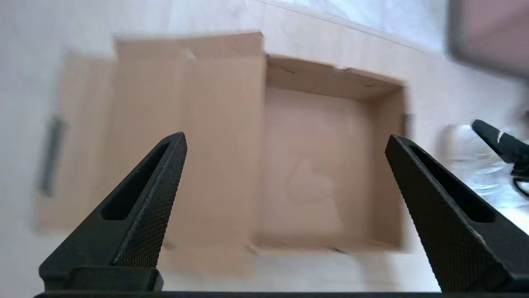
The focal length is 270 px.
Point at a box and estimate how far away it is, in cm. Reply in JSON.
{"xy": [287, 120], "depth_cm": 61.4}
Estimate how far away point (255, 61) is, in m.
0.49
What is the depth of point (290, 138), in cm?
61.2
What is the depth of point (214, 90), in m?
0.50
